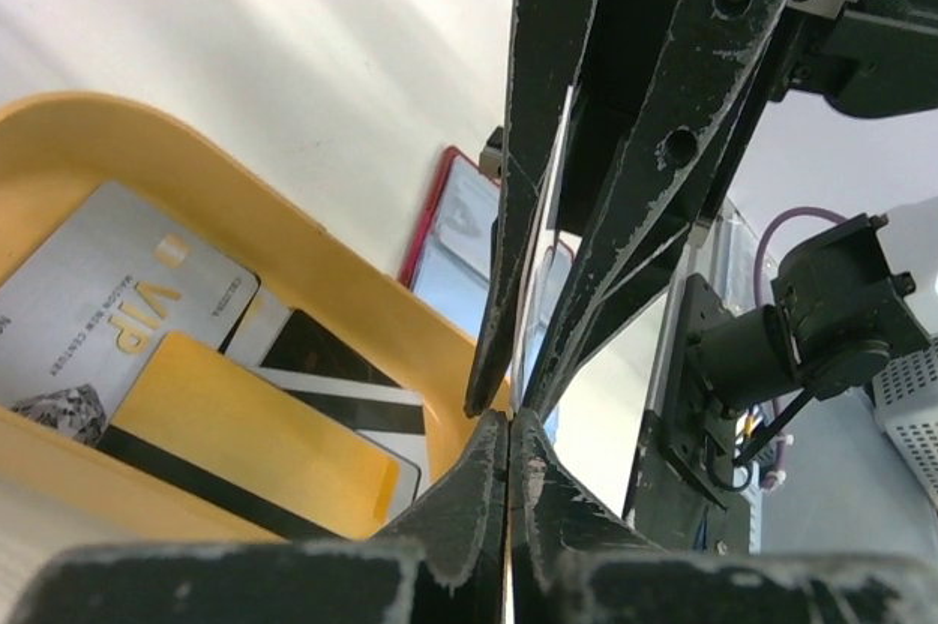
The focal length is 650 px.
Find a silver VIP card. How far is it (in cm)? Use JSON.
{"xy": [122, 281], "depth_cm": 19.2}
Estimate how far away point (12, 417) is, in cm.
13.3
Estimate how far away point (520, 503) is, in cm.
9.1
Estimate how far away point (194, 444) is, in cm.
18.6
